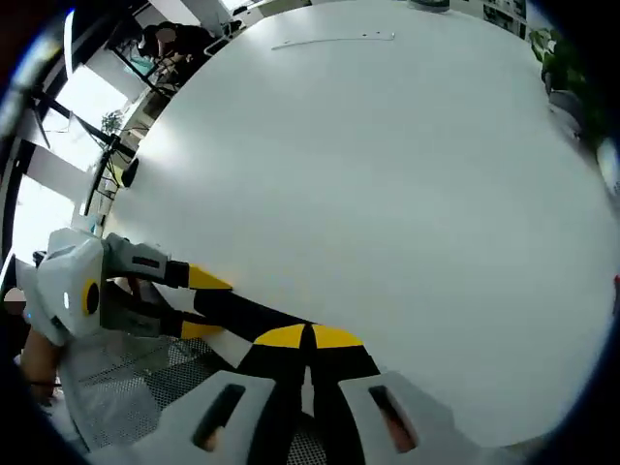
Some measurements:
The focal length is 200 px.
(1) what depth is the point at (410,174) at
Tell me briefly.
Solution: Looks like 16.4 centimetres.
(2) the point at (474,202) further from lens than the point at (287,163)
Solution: Nope
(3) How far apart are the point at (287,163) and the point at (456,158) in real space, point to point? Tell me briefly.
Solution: About 17.9 centimetres.
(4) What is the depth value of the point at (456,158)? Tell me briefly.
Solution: About 15.0 centimetres from the camera.
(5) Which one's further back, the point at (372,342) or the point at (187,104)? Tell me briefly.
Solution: Probably the point at (187,104).
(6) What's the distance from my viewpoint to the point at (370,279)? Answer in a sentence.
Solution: That's 15.3 centimetres.
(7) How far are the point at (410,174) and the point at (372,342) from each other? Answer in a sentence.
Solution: That's roughly 14.7 centimetres.
